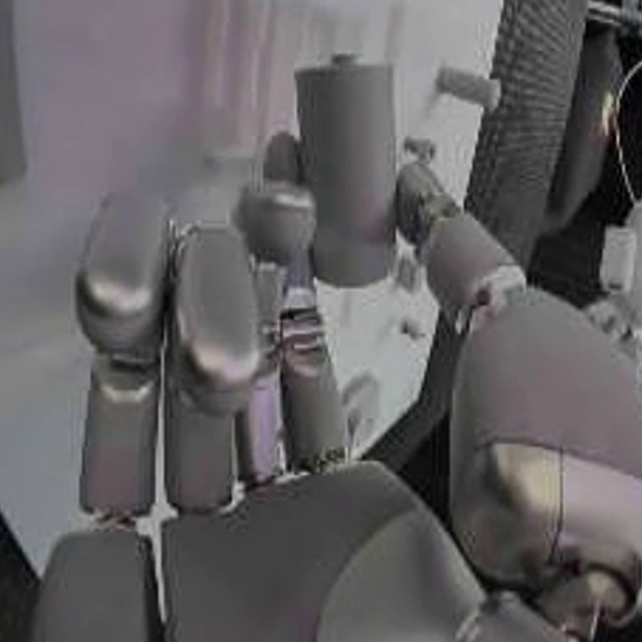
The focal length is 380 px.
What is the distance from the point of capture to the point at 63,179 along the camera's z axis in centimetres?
11.1

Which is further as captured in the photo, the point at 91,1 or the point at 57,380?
the point at 57,380

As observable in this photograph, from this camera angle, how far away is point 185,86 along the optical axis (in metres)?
0.127

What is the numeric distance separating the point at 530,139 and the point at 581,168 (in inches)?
44.62

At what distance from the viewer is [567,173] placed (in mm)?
1184

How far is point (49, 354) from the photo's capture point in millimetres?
130

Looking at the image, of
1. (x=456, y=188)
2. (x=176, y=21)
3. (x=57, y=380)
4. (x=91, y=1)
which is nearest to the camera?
(x=91, y=1)

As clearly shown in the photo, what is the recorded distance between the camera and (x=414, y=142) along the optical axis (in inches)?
8.52

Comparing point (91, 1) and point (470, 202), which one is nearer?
point (91, 1)

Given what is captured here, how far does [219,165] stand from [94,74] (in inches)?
2.36

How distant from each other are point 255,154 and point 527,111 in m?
0.393

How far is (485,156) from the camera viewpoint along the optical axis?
0.344m

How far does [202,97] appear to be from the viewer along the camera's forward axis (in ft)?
0.436

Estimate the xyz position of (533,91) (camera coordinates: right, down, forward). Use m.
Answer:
(0.264, -0.223, 0.386)

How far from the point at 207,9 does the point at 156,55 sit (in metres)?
0.024

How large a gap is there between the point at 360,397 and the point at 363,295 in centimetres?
7.4

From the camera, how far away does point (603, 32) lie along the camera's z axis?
1034mm

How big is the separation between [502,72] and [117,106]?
342 mm

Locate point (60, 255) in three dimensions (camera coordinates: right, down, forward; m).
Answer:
(-0.096, -0.016, 0.121)

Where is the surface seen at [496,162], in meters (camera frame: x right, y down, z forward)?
(0.193, -0.136, 0.372)

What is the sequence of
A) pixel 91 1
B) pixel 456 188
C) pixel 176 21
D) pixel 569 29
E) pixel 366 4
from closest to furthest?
pixel 91 1, pixel 176 21, pixel 366 4, pixel 456 188, pixel 569 29

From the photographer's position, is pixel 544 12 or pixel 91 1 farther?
pixel 544 12

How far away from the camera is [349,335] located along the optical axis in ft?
0.908
